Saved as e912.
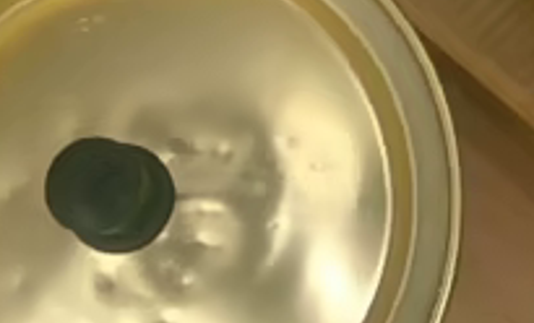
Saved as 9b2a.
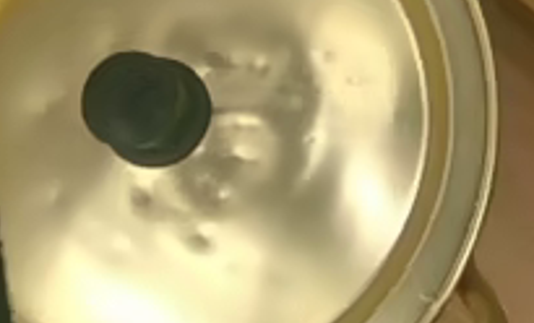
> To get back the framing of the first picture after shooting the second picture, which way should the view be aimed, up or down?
Up.
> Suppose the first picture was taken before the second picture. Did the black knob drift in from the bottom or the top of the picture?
The bottom.
